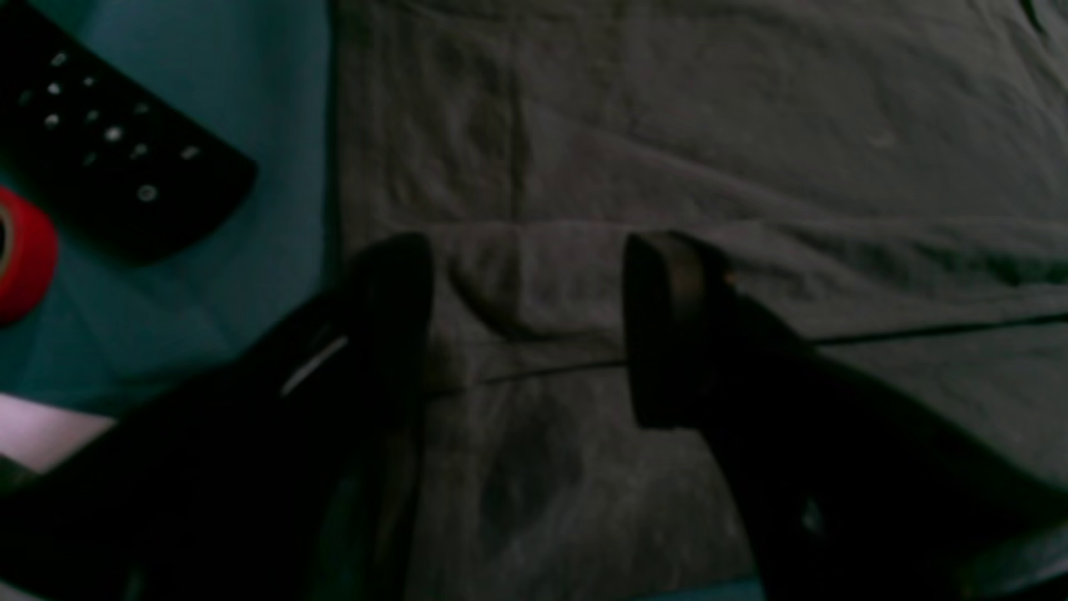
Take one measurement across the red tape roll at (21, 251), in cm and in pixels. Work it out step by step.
Physical size ≈ 3.7 cm
Opposite edges: (29, 201), (29, 311)
Size in pixels = 311 - 201 = 110 px
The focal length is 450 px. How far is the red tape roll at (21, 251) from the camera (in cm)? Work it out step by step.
Distance from the camera = focal length × physical size / size in pixels = 450 × 3.7 / 110 = 15.1 cm
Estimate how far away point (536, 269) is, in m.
0.15
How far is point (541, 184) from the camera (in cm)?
17.5
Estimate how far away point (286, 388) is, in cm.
6.1
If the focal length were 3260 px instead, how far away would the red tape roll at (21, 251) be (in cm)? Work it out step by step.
Distance from the camera = focal length × physical size / size in pixels = 3260 × 3.7 / 110 = 109.7 cm
